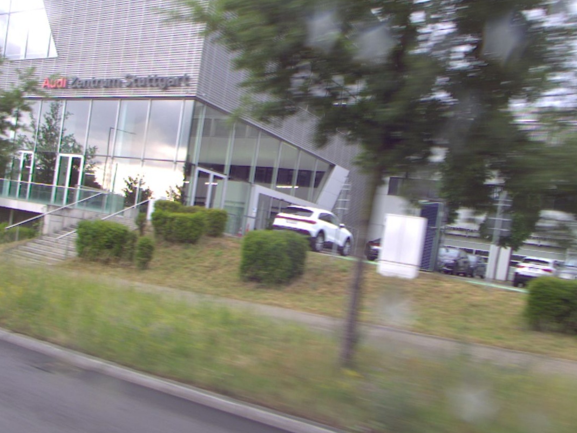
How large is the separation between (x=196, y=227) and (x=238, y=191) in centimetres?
3789

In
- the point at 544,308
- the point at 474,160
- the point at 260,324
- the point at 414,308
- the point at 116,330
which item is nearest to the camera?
the point at 474,160

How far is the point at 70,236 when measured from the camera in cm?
2205

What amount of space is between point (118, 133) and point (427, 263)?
70.1 ft

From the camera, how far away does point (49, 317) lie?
8083mm

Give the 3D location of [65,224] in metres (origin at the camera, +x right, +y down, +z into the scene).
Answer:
(-9.46, 0.36, 22.82)

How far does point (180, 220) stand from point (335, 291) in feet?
23.1

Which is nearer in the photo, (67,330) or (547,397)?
(547,397)

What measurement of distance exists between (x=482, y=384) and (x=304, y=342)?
275 cm

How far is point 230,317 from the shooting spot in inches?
348

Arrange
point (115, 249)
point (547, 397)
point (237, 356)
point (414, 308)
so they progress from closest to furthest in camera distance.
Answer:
point (547, 397), point (237, 356), point (414, 308), point (115, 249)

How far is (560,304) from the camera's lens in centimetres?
1118

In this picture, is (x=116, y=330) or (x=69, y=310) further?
(x=69, y=310)

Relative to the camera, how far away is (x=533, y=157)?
531 centimetres

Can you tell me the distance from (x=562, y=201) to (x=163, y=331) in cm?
525

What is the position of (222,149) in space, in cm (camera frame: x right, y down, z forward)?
(-703, -678, 5840)

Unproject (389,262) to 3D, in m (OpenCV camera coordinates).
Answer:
(3.02, 1.34, 15.79)

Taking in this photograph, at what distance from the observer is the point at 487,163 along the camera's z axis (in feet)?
18.8

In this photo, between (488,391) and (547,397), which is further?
(488,391)

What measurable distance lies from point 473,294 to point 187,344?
9.43 metres

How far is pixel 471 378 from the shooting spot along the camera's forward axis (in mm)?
6314

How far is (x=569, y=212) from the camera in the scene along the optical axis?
18.7 feet

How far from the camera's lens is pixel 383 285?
48.5ft
